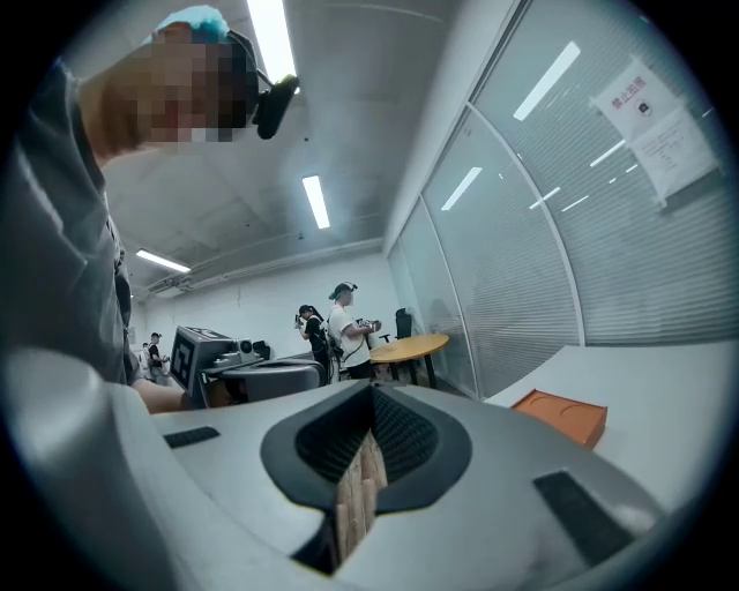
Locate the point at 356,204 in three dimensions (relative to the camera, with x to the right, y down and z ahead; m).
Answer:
(-0.330, -1.949, 3.597)

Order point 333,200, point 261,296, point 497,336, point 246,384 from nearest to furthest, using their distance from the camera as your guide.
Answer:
point 246,384, point 497,336, point 333,200, point 261,296

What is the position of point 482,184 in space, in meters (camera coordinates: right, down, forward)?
(0.796, -0.783, 1.006)

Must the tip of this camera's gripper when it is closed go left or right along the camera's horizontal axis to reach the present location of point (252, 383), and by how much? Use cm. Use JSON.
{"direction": "left", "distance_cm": 10.9}

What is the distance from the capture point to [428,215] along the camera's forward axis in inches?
71.22

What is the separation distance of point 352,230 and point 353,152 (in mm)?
1793

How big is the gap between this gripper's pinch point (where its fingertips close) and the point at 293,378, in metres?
0.08

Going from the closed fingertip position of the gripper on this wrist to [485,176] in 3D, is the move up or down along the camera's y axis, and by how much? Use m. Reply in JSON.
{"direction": "up", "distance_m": 0.866}

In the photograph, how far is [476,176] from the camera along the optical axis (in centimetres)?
102.5

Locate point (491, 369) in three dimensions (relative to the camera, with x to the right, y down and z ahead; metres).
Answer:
(1.082, 0.695, 1.313)

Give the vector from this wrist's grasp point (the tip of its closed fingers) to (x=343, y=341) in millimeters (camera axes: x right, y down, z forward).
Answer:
(-291, 467, 1720)

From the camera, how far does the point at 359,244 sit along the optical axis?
371.8cm

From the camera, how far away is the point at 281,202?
2977 mm

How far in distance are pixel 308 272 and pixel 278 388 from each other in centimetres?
408.7

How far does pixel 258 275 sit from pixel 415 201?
387.3 cm

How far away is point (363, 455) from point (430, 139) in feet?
9.94

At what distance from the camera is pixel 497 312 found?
3.850 ft

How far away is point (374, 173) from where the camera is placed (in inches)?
111.66

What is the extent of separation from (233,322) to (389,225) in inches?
169.22

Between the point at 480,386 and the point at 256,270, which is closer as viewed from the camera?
the point at 480,386

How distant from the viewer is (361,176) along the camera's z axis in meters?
2.84

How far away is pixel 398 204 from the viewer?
8.211ft

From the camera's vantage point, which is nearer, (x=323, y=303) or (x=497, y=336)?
(x=497, y=336)

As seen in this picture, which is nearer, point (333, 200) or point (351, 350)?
point (351, 350)

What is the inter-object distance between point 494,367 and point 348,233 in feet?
12.22

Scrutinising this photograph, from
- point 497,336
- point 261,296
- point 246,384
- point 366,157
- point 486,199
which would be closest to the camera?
point 246,384

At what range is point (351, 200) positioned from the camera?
3417 millimetres
